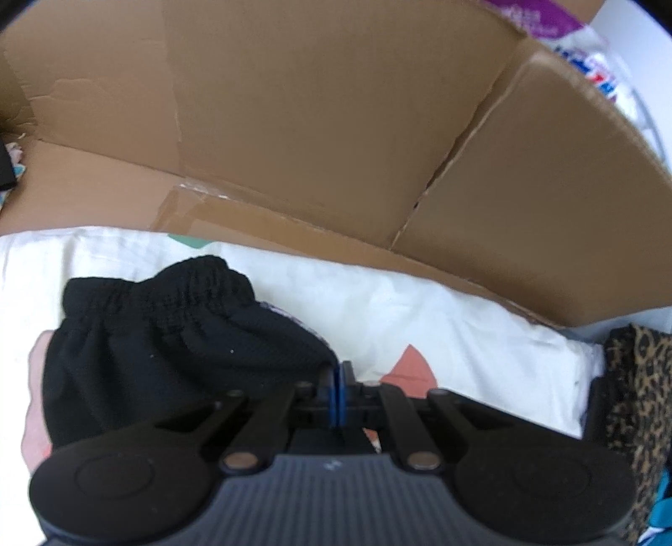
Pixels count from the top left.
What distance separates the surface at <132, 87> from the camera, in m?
~0.181 meters.
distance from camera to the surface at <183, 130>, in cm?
~21.8 centimeters.
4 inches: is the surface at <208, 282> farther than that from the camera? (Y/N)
Y.
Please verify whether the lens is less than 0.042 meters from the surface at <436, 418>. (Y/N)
N.
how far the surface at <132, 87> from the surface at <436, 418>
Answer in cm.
~30.1 centimeters.
